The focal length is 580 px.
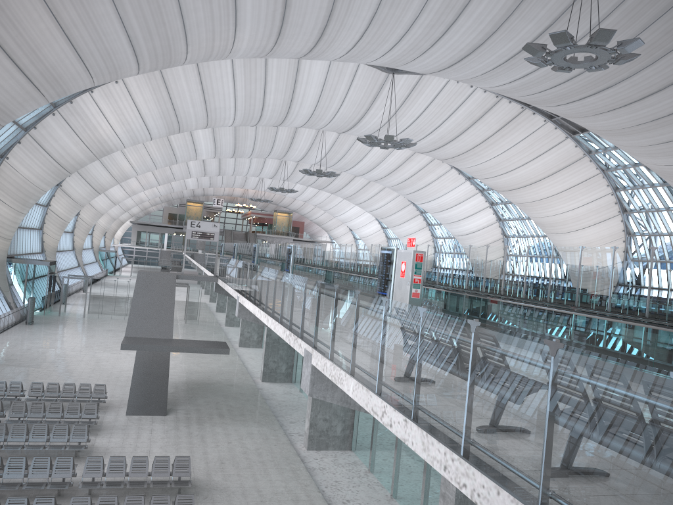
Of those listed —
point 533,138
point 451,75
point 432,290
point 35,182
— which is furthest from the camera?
point 533,138

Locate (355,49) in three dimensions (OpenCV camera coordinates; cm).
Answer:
(94, -988, 2839)

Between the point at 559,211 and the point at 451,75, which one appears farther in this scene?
the point at 559,211

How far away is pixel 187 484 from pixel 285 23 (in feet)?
61.4

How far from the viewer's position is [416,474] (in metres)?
15.1

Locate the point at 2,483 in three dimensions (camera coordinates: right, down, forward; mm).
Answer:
(-7838, 5429, 13696)

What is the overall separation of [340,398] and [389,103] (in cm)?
3585

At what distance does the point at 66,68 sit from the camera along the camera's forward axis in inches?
905

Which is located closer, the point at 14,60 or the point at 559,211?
the point at 14,60

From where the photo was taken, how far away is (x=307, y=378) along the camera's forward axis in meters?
9.37

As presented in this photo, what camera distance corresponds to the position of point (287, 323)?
36.6ft

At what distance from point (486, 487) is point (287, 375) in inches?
1022

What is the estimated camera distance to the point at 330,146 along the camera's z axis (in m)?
60.7

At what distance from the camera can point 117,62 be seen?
24.2 metres

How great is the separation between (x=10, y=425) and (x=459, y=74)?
26.5 metres

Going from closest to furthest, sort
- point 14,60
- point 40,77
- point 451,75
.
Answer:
point 14,60
point 40,77
point 451,75

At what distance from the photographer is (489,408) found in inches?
165

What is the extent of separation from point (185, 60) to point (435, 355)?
82.1 ft

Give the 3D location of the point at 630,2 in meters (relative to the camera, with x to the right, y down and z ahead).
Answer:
(12.35, -10.50, 24.48)

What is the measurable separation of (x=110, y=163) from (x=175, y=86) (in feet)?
69.5

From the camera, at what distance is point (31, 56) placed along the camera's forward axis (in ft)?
70.4

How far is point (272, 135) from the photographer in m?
58.5

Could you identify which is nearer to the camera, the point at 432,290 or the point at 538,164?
the point at 432,290
